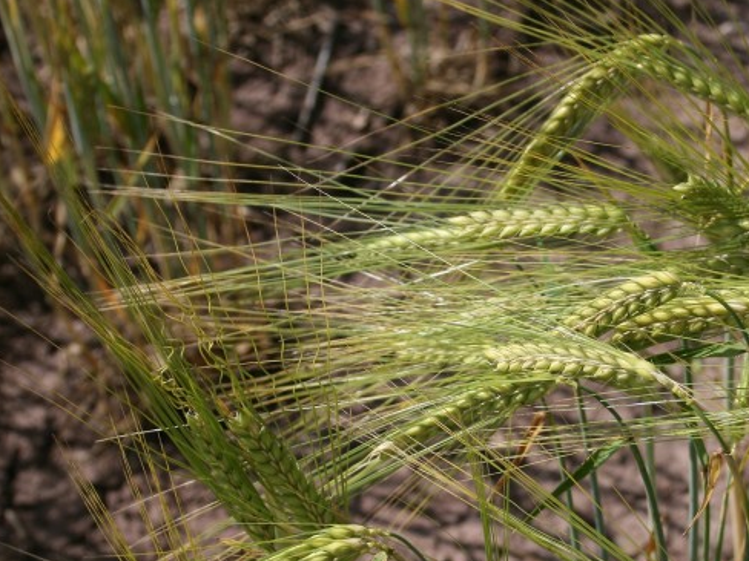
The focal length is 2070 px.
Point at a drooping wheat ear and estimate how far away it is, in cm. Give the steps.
Location: (508, 227)
Edge pixels: (361, 242), (625, 215)
Size in the image = sqrt((625 - 361)^2 + (242 - 215)^2) = 265 px
Actual size: about 8.7 cm
Distance from the camera = focal length * actual size / size in the image = 2070 * 8.7 / 265 = 68.0 cm
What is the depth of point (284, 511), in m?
0.647
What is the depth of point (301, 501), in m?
0.643
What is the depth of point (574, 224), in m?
0.679
